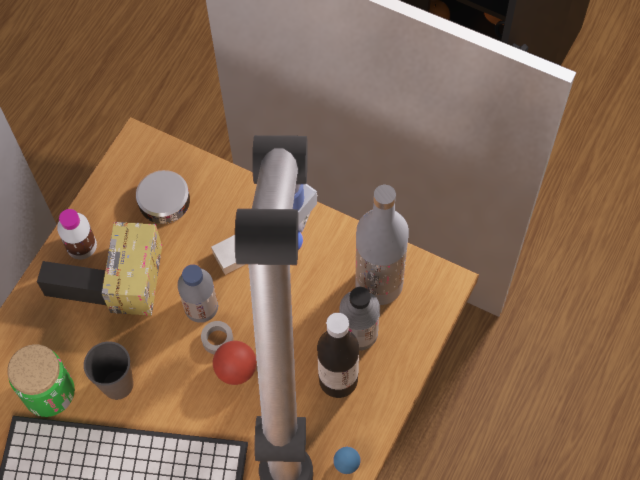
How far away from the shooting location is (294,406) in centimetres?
155.4

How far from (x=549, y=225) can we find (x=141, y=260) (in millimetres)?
1259

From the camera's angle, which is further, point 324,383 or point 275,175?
point 324,383

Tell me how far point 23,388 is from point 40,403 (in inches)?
1.88

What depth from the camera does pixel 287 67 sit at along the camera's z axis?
2.25 m

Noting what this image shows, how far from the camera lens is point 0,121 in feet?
7.81

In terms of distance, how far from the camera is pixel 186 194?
6.450ft

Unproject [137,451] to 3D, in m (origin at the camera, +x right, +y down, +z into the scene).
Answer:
(-0.270, 0.313, 1.802)

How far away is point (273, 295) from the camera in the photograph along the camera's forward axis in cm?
135.9

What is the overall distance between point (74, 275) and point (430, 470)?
1030mm

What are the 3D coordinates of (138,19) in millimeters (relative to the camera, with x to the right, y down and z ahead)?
(-463, -563, 3105)

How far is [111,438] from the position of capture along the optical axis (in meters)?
1.81

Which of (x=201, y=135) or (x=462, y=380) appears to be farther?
(x=201, y=135)

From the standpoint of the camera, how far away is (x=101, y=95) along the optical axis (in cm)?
300.7

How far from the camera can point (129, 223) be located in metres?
1.90

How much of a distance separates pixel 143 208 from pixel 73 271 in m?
0.16
